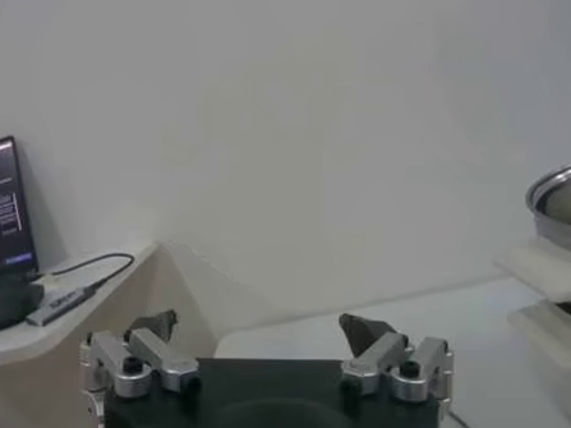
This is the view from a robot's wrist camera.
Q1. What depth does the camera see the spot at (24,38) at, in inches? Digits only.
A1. 26.5

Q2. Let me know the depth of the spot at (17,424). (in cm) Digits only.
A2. 83.9

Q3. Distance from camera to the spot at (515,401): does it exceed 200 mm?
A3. Yes

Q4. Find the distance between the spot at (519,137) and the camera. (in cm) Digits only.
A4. 66.5

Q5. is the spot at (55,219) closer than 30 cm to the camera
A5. No

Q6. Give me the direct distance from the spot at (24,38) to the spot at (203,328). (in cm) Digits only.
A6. 59.7

